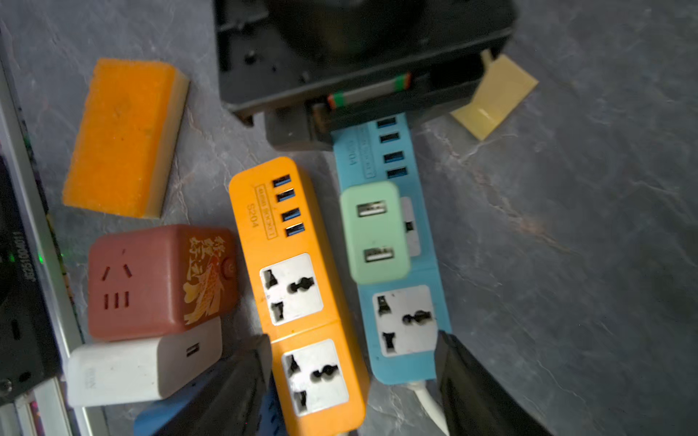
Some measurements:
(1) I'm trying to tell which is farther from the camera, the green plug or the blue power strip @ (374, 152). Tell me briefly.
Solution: Probably the blue power strip.
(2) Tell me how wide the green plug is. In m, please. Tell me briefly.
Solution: Just about 0.025 meters.
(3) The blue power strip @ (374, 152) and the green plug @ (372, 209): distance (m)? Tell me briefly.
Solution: Around 0.055 meters, point to point.
